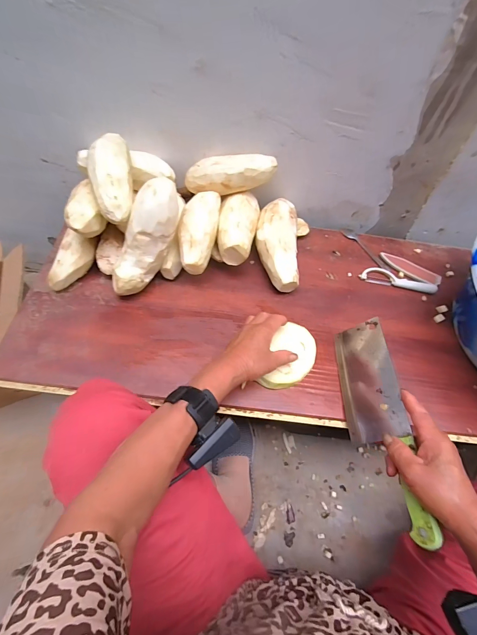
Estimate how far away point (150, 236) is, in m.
0.447
